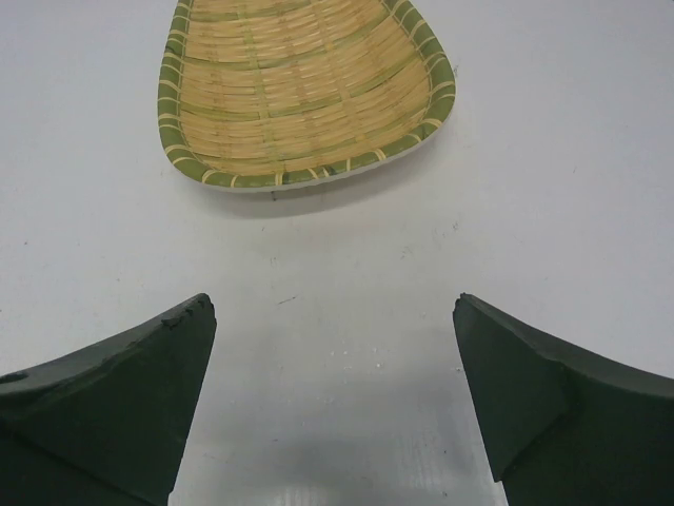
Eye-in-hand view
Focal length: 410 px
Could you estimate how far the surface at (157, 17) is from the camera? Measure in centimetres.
34 centimetres.
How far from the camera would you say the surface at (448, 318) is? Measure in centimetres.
20 centimetres.
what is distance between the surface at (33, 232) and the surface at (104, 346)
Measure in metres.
0.20 metres.
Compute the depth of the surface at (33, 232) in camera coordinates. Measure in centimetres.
24 centimetres.
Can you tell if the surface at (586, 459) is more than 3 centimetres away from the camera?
Yep.
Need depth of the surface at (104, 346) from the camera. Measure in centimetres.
9 centimetres.
